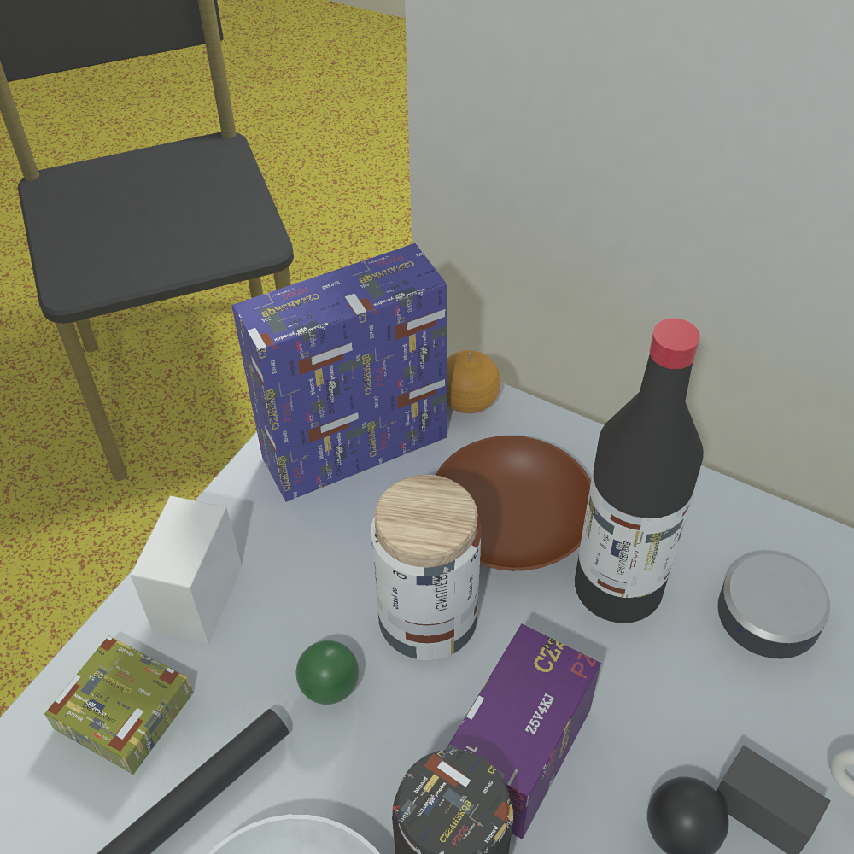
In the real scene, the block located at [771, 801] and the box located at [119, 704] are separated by 0.487 metres, point to point.
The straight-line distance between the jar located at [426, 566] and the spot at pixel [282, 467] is 0.225 metres.
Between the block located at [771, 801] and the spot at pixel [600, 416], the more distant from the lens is the spot at pixel [600, 416].
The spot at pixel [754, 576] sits 0.893 metres from the camera.
